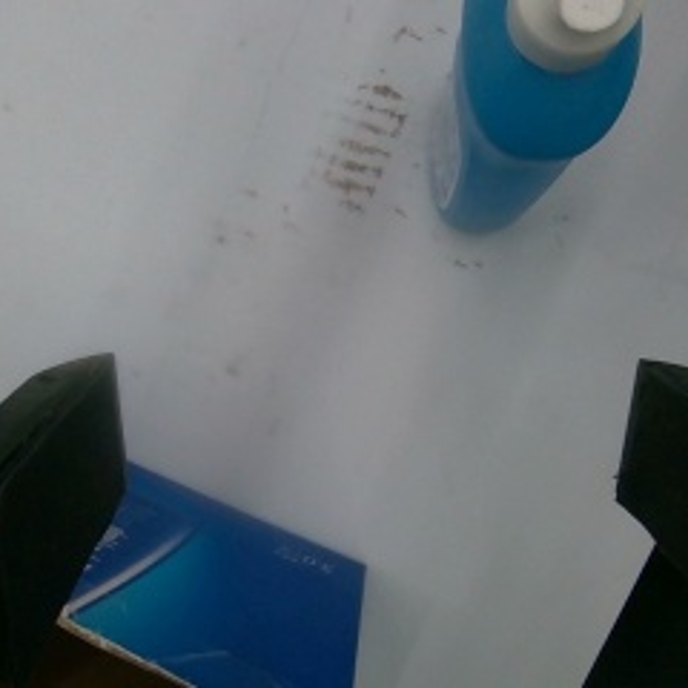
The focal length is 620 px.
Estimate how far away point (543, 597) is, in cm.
35.1
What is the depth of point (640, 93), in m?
0.333
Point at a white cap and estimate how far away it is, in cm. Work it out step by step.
Location: (566, 32)
Edges: (511, 35), (623, 35)
Size in pixels = 623 - 511 = 112 px
Real size: about 2.7 cm
Distance from the camera = focal length * real size / size in pixels = 620 * 2.7 / 112 = 14.9 cm
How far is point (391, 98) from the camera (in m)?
0.348
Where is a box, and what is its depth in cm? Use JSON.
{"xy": [216, 603], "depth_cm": 26.3}
